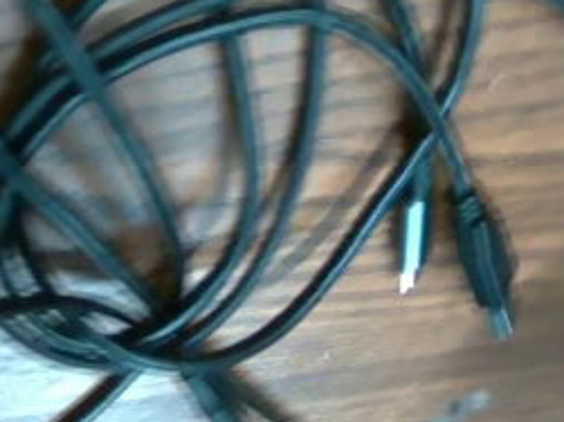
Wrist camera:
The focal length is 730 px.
Input: More than 300 millimetres between the camera and point column 174, row 12? Return a boolean.
Output: False
Input: Which of these two is further from the camera: point column 513, row 391, point column 529, row 57?
Output: Point column 513, row 391
Input: Find the distance between point column 207, row 351 and the camera. Measure in millimetres. No need to be exact. Write numbers in words.
Output: One hundred ninety-one millimetres
Input: point column 214, row 59 or point column 535, row 286 nearer to camera
Output: Point column 214, row 59
Input: Range to point column 414, row 77 in millimetres? No need to be exact. Write numbers in words.
Output: One hundred seventy-two millimetres
